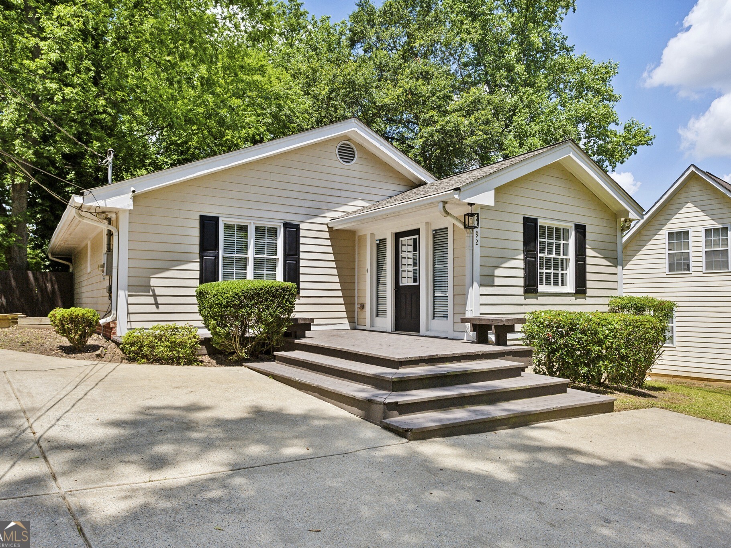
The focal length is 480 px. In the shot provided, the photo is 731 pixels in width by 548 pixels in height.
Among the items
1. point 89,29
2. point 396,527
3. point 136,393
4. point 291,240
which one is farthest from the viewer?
point 89,29

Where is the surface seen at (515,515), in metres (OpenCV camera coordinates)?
(0.87, 1.40, 2.77)

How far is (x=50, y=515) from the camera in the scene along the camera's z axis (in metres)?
2.46

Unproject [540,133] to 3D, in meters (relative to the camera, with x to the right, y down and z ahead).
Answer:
(7.39, -5.94, 20.21)

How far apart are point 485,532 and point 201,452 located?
2.13 metres

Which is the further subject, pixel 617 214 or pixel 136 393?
pixel 617 214

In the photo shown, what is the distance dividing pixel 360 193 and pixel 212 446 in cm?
751

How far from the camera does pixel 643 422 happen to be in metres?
5.04

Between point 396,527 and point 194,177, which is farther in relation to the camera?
point 194,177

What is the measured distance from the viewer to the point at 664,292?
47.0 ft

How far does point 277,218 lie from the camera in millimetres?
9377

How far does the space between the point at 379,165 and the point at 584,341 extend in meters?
6.01

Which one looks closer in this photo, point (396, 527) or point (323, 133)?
point (396, 527)

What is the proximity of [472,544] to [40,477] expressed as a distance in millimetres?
2599

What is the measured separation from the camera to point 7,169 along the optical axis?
15.8m

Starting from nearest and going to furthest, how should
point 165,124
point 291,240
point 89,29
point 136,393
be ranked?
1. point 136,393
2. point 291,240
3. point 89,29
4. point 165,124

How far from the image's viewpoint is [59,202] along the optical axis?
17248 millimetres

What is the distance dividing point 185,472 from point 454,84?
22.6m

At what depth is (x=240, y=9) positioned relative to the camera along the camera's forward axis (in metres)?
13.4

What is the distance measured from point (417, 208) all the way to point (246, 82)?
1396 cm

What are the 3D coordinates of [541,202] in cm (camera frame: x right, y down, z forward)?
(332, -134, 903)

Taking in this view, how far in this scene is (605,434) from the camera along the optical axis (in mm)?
4526

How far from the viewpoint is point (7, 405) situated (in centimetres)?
440
